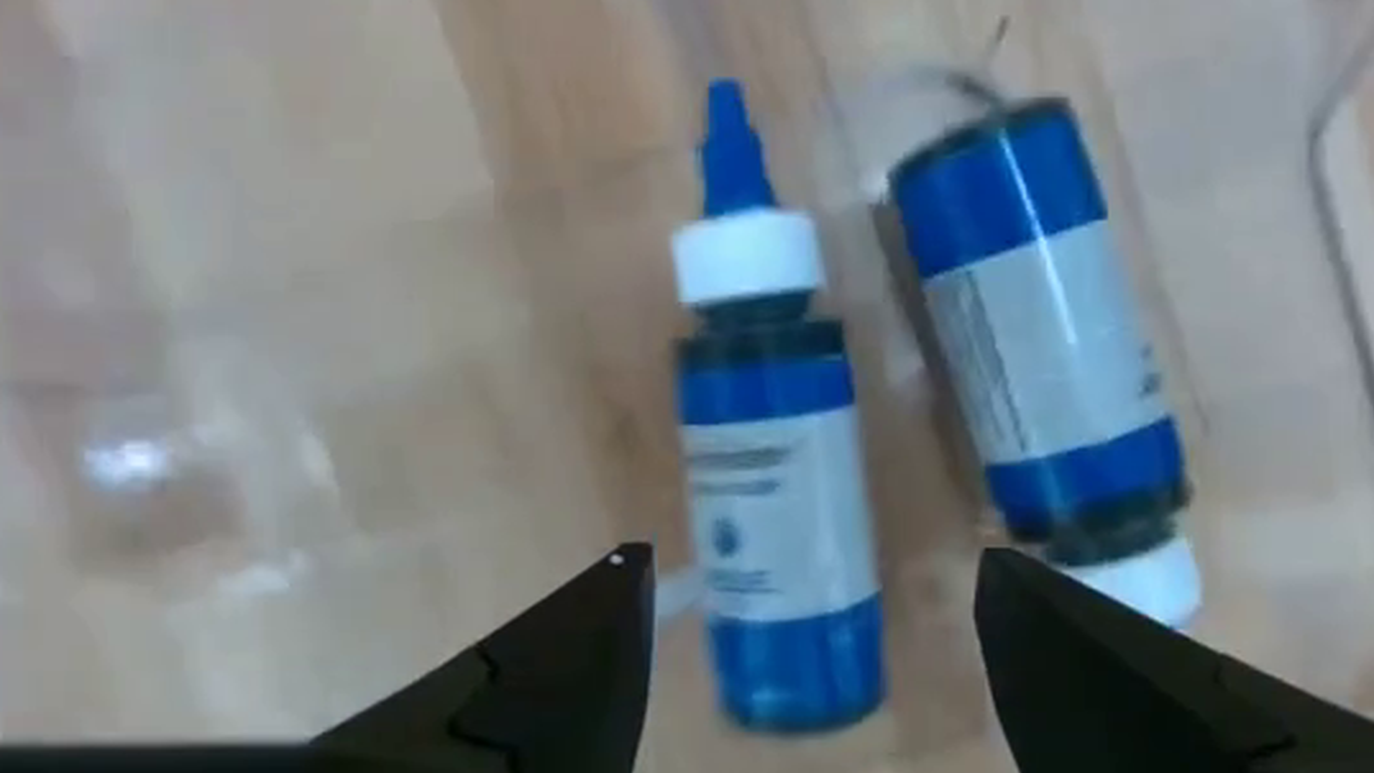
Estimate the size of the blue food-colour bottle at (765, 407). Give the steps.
Real size ≈ 13.1 cm
Endpoints: (724, 82), (807, 729)
Size in the image = √((807 − 724)² + (729 − 82)²) = 652 px
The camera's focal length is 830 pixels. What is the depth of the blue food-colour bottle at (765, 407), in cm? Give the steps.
Distance = focal length × real size / size in the image = 830 × 13.1 / 652 = 16.7 cm
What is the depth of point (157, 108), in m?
0.199
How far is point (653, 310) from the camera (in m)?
0.192
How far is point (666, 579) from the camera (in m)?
0.198
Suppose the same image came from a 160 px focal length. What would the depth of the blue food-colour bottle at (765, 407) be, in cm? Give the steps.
Distance = focal length × real size / size in the image = 160 × 13.1 / 652 = 3.2 cm
